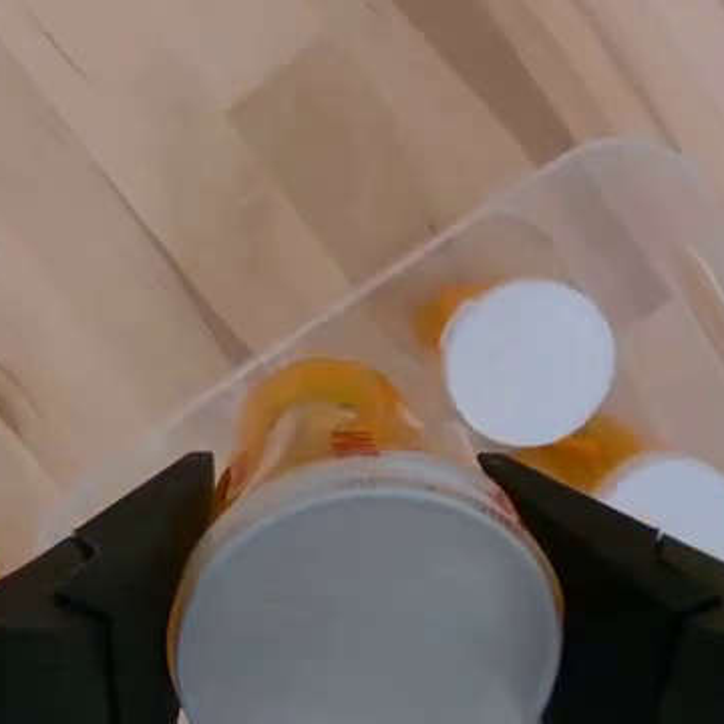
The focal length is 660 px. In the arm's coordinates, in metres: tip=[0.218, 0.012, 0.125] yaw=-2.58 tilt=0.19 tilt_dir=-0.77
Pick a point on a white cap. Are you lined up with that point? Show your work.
White cap: pixel (529, 350)
Spot straight below the gripper: (355, 477)
Offset right in the image ~ 0.050 m
Offset up in the image ~ 0.011 m
Image right, in the arm's axes = (cos(yaw), sin(yaw)) = (cos(-2.58), sin(-2.58)) = (-0.846, -0.533)
Image up, in the arm's axes = (-sin(yaw), cos(yaw)) = (0.533, -0.846)
Move = offset right * image right + offset up * image up = 0.050 * (-0.846, -0.533) + 0.011 * (0.533, -0.846) = (-0.036, -0.036) m
Goal = tip + move = (0.218, 0.012) + (-0.036, -0.036) = (0.182, -0.024) m
Length of the move = sqrt((-0.036)**2 + (-0.036)**2) = 0.051 m
Lined up (within 0.02 m)? 0.051 >= 0.02, so no
